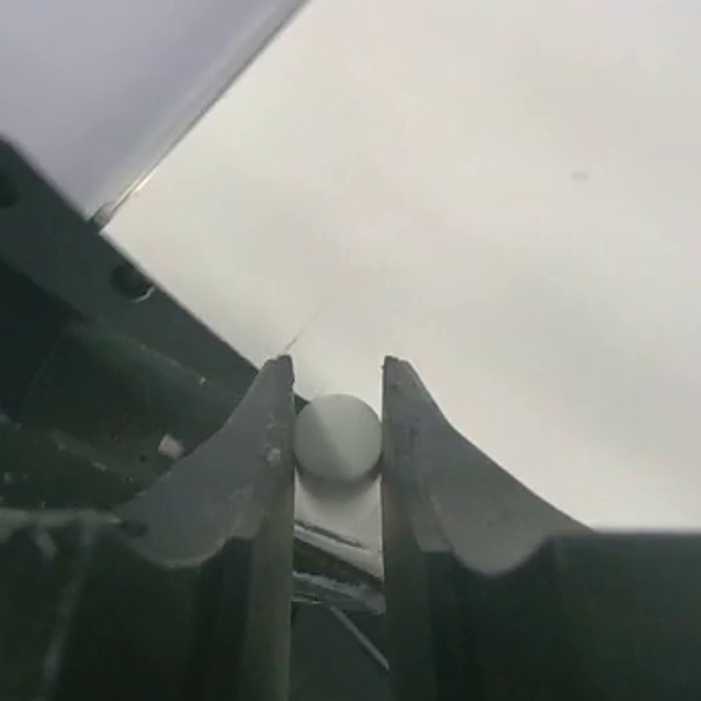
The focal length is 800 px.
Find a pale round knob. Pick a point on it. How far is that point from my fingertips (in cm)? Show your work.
Where the fingertips would meet: at (340, 380), depth ~ 14.9 cm
Pale round knob: at (338, 429), depth ~ 13.6 cm
Forward = object depth - fingertip depth = 13.6 - 14.9 = -1.3 cm
Right of the fingertips ~ 0.0 cm
Down from the fingertips ~ 0.7 cm
Total distance = sqrt(forward**2 + right**2 + down**2) = sqrt((-1.3)**2 + 0.0**2 + 0.7**2) = 1.5 cm
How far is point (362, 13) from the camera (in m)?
0.652
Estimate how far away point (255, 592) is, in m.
0.065
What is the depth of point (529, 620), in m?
0.037
